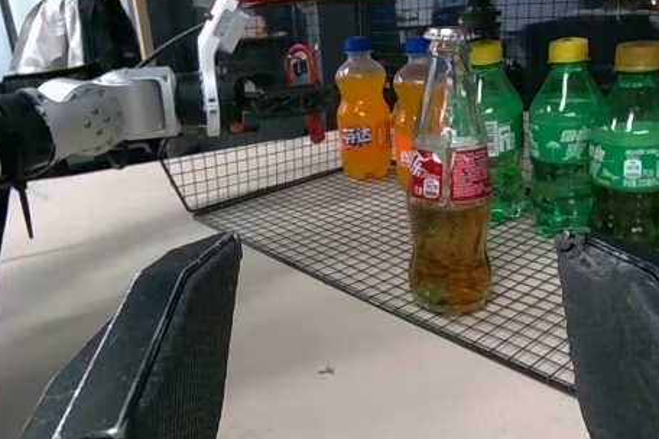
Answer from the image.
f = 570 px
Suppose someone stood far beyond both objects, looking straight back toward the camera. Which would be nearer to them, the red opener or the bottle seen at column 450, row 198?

the red opener

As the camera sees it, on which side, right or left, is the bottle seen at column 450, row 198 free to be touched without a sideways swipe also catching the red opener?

right

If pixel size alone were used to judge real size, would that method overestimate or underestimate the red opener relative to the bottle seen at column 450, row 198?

underestimate

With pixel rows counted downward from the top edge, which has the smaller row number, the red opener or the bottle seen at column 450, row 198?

the red opener

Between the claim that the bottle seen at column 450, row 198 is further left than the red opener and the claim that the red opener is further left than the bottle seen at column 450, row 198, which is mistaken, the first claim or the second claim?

the first claim

